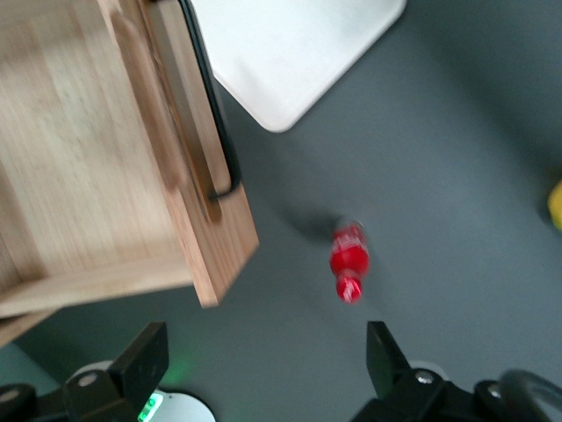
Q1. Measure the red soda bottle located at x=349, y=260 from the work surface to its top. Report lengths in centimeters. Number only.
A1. 19.2

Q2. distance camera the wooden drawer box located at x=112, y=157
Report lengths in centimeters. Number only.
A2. 35.5

